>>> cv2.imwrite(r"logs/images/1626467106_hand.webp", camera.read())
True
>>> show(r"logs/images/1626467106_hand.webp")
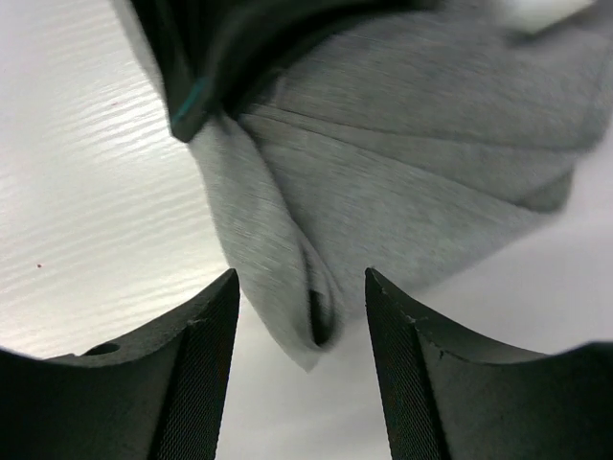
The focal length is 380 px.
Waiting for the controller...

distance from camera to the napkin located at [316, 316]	19.8cm
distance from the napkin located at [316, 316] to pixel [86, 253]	12.9cm
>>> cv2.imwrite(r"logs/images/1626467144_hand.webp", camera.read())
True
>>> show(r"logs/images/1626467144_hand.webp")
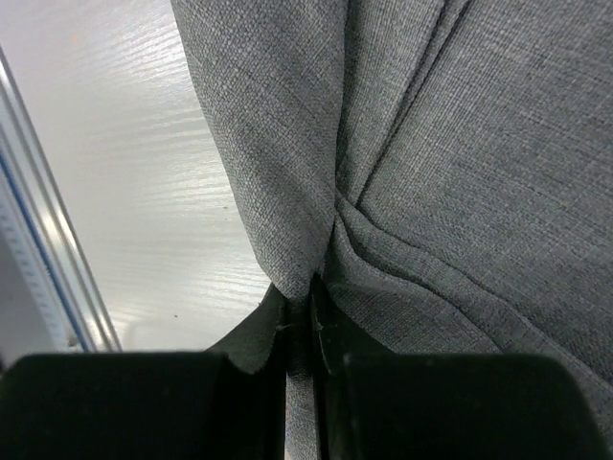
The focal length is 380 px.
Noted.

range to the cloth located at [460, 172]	10.5cm
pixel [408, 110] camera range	10.7cm
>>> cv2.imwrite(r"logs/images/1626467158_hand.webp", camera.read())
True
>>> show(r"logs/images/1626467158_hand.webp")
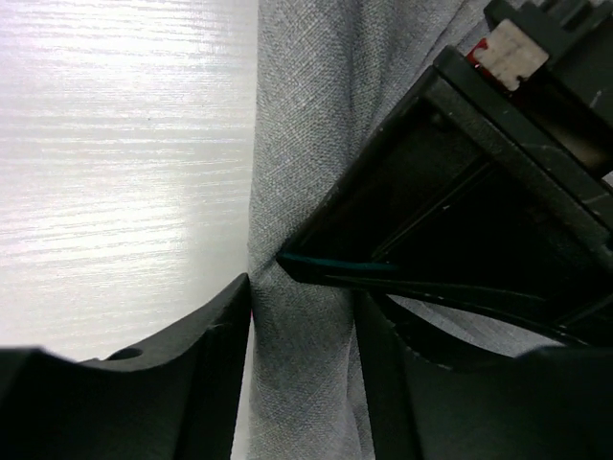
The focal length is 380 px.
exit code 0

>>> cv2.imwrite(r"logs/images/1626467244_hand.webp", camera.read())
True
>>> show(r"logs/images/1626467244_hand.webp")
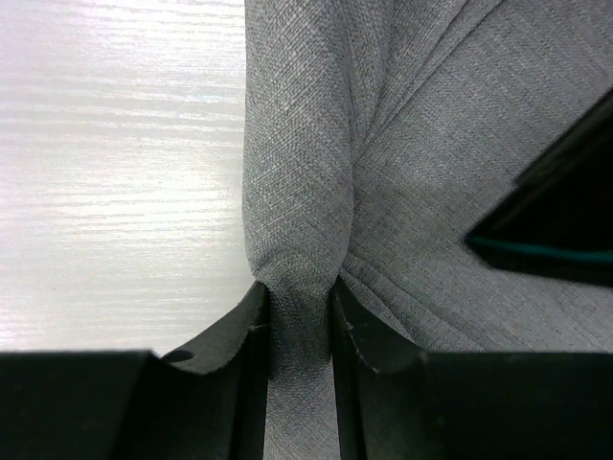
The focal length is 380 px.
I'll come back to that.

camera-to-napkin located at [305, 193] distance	12.3cm
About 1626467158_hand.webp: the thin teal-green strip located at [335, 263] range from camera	11.9cm
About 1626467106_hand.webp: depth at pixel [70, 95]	19.7cm
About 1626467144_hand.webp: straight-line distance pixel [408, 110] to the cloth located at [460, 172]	2.3cm
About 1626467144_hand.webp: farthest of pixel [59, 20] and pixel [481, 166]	pixel [59, 20]
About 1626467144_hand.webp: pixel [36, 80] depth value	21.5cm
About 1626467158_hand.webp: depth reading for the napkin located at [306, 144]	12.6cm
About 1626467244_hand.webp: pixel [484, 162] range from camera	14.3cm
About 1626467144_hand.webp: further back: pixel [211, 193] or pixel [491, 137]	pixel [211, 193]
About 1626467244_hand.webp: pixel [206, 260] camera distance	14.7cm
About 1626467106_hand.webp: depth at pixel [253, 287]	19.0cm
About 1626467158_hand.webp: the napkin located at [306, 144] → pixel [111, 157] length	7.0cm
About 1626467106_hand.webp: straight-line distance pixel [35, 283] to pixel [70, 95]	10.4cm
